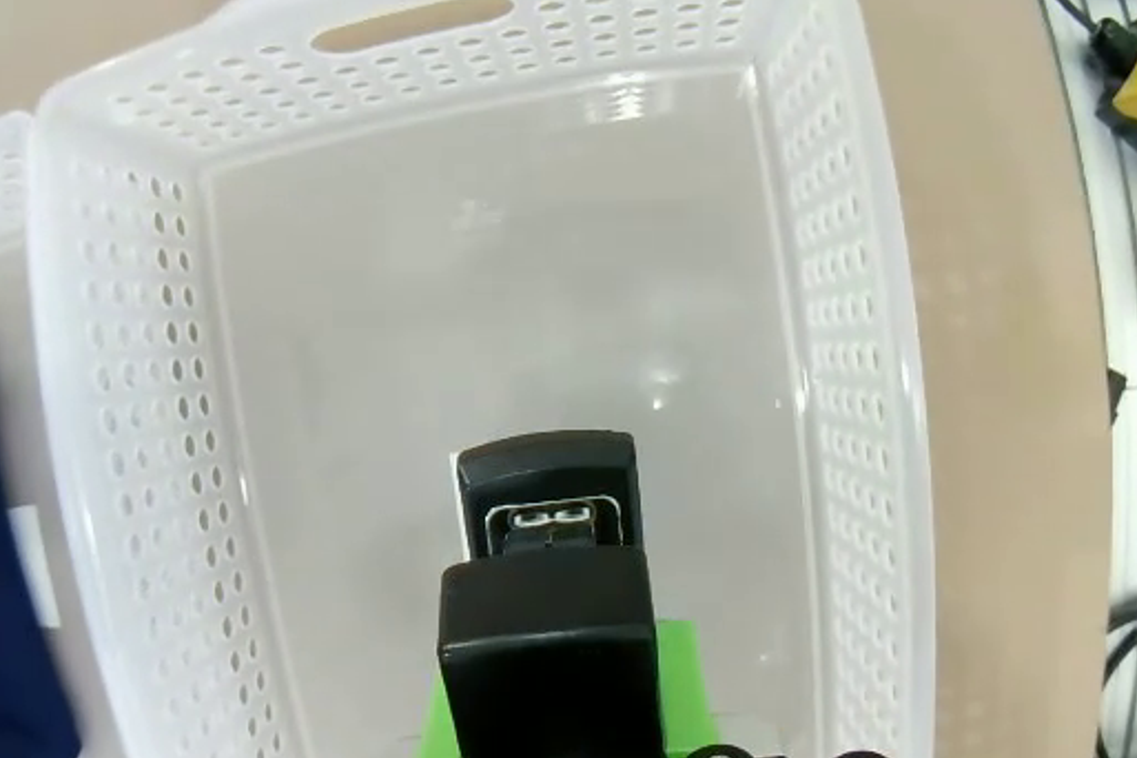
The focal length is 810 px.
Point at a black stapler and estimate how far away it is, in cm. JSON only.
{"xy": [548, 646], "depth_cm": 9.2}
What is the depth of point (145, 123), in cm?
20.6
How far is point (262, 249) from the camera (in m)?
0.252
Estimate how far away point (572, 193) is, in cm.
23.5
